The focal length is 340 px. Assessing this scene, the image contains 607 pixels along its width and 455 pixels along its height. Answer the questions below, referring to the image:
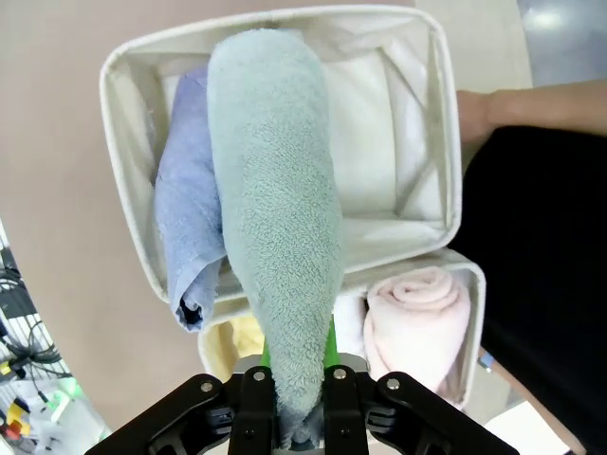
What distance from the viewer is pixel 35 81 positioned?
0.30 metres

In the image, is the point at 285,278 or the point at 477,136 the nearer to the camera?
the point at 285,278

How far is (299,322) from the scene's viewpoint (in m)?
0.12

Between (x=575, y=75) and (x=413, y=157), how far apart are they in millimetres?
1819

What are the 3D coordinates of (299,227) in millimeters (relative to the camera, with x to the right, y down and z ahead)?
(-2, -3, 131)

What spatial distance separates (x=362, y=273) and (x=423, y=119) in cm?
17.8

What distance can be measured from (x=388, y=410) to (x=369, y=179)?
322mm

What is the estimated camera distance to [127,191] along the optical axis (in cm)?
23.6

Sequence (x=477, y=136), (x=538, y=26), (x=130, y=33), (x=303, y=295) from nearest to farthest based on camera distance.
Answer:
(x=303, y=295) → (x=130, y=33) → (x=477, y=136) → (x=538, y=26)

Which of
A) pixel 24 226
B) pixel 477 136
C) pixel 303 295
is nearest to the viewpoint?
pixel 303 295

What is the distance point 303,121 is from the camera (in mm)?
149

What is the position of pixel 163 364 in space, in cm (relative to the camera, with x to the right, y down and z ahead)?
(-20.2, 18.6, 44.3)

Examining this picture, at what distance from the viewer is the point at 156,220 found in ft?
0.86

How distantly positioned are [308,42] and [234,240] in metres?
0.23

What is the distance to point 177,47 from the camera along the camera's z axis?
0.757ft

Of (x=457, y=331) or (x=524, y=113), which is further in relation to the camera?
(x=524, y=113)

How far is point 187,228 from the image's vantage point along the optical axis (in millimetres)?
231

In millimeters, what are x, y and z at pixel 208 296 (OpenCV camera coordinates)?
(-66, 42, 227)

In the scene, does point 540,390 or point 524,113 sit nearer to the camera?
point 540,390

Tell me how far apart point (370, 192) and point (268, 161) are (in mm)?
272

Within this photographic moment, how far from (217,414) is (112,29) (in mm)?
407

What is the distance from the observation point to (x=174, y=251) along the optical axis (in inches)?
8.89

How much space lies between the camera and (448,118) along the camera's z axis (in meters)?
0.28
